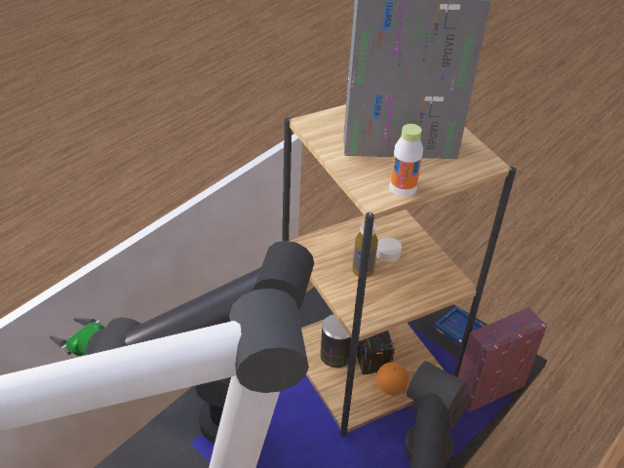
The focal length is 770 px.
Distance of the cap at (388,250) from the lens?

1.57 meters.

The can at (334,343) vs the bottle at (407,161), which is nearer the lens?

The bottle.

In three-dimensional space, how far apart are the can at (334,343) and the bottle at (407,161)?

0.61 meters.

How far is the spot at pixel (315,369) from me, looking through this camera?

1.75 meters.

